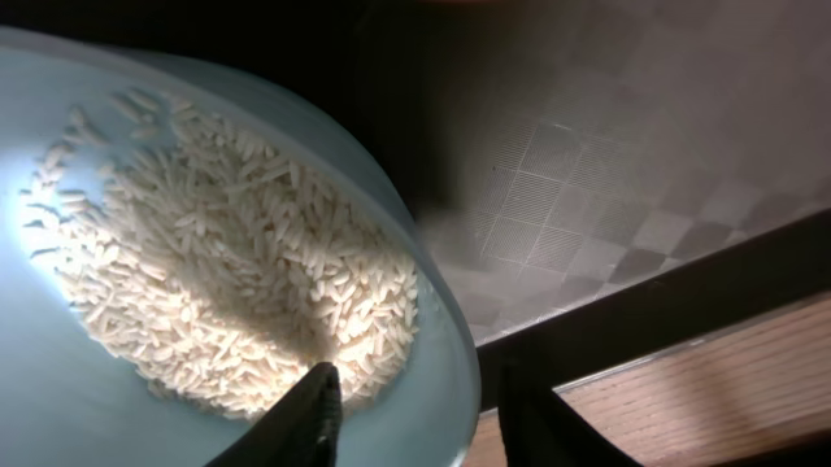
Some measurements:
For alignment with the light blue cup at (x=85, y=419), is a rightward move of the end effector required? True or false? false
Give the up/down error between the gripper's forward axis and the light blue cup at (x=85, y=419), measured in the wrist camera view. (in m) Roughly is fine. down 0.02m
